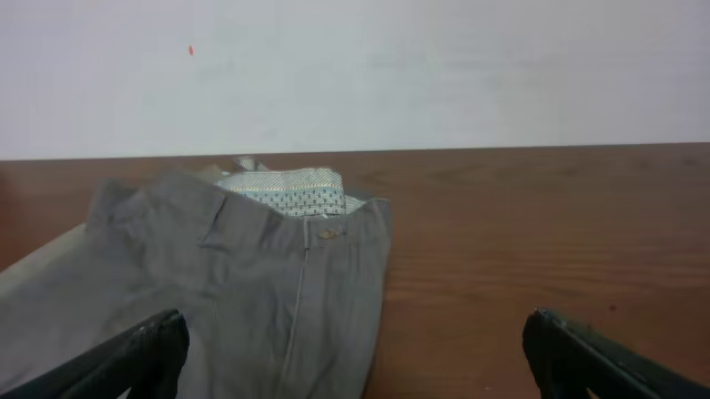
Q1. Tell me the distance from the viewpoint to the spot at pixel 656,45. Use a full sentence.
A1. Looking through the camera, the spot at pixel 656,45 is about 56.6 cm away.

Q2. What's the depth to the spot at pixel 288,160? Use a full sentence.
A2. The spot at pixel 288,160 has a depth from the camera of 58.6 cm.

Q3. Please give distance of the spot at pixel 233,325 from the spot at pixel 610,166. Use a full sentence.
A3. From the spot at pixel 233,325 to the spot at pixel 610,166 it is 60.3 cm.

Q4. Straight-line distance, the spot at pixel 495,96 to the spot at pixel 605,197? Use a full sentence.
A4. The 3D distance between the spot at pixel 495,96 and the spot at pixel 605,197 comes to 22.5 cm.

